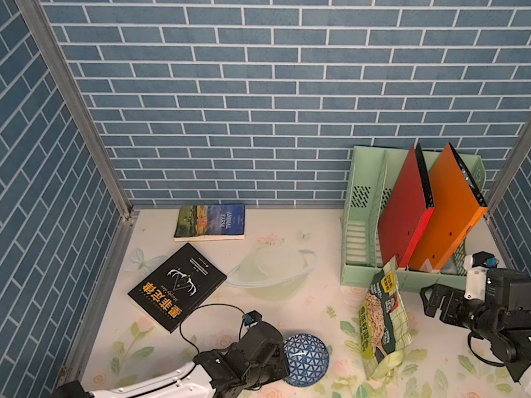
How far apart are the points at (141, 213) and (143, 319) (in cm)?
38.6
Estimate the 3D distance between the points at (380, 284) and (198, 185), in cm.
65.8
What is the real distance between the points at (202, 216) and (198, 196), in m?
0.084
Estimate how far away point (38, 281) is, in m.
0.846
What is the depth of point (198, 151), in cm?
110.3
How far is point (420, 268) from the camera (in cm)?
101.1
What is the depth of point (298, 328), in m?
0.952
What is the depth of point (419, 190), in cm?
84.0
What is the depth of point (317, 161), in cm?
112.7
